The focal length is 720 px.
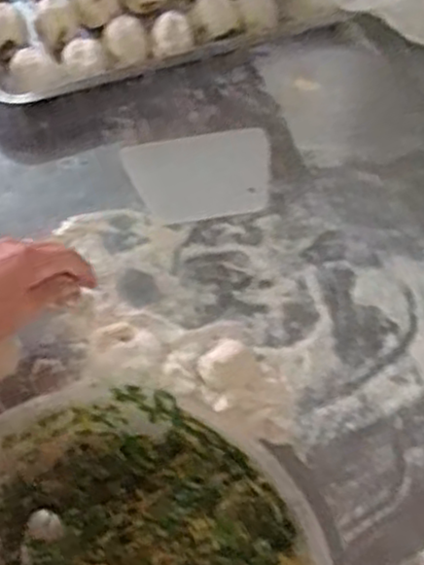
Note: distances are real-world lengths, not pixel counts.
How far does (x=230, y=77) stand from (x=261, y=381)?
1.114 feet

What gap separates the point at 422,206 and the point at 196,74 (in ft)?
0.881

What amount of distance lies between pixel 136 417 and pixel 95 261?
0.184 meters

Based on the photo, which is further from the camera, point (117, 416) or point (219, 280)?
point (219, 280)

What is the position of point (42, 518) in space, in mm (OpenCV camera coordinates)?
(-135, 188, 553)

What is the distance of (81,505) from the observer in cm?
55.5

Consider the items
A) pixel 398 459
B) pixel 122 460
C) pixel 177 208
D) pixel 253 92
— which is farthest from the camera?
pixel 253 92

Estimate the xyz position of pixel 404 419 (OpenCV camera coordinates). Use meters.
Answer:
(0.166, 0.123, 0.667)

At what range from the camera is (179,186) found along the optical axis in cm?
72.9

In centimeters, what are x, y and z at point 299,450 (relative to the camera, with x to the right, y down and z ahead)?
(7.4, 14.7, 64.1)

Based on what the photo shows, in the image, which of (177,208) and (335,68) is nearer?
(177,208)

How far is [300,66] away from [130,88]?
187 mm

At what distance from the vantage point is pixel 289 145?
76.7cm

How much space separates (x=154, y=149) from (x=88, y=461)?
0.336 m

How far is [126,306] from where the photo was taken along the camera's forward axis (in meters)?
0.671

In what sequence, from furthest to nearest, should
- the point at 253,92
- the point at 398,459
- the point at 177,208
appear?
the point at 253,92 → the point at 177,208 → the point at 398,459

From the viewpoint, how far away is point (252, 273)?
0.705 metres

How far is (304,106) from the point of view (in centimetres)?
79.6

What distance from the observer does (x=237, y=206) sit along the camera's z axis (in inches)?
28.75

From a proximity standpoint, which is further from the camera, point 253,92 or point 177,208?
point 253,92

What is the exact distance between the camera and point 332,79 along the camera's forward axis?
0.813 m

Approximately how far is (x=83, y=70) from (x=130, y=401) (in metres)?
0.370

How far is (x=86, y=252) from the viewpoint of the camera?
0.683 m
